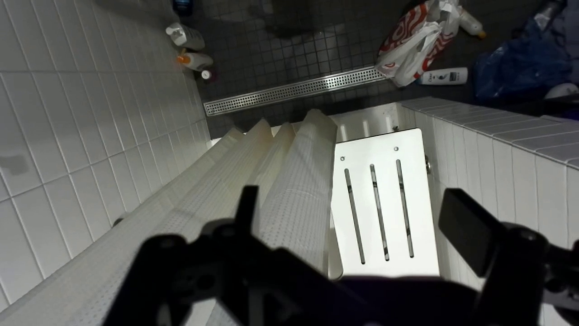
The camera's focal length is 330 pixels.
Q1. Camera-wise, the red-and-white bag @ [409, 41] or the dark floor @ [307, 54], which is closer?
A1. the red-and-white bag

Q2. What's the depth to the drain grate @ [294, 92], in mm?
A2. 1619 mm

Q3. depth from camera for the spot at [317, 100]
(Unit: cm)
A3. 161.5 cm

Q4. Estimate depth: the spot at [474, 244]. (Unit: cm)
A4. 13.2 cm

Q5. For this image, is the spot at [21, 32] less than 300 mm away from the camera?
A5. no

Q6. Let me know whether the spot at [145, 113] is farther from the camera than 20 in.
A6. yes

